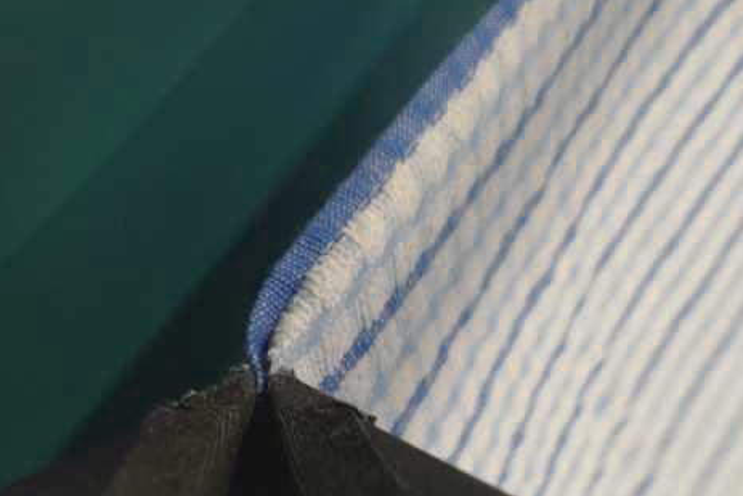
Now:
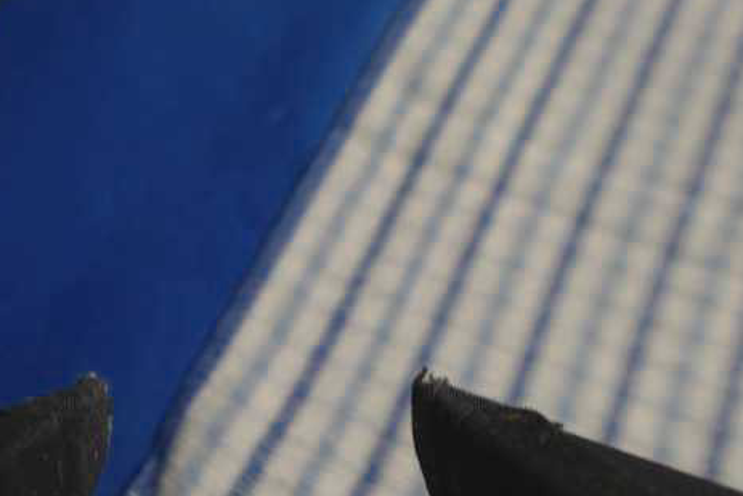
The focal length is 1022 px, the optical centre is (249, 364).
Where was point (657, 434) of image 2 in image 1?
out of view
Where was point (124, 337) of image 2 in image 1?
out of view
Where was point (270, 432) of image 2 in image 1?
out of view
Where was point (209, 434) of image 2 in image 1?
out of view
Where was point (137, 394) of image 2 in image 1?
out of view
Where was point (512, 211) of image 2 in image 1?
out of view
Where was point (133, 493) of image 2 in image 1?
out of view
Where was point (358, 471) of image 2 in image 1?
out of view
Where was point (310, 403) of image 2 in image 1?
out of view
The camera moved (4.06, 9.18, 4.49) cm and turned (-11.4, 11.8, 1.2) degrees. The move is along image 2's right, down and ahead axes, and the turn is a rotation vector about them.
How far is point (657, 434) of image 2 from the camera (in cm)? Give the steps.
In image 1: out of view, so can't triangulate
Depth ≈ 28.1 cm
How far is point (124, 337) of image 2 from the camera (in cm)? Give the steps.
In image 1: out of view, so can't triangulate
Depth ≈ 30.7 cm
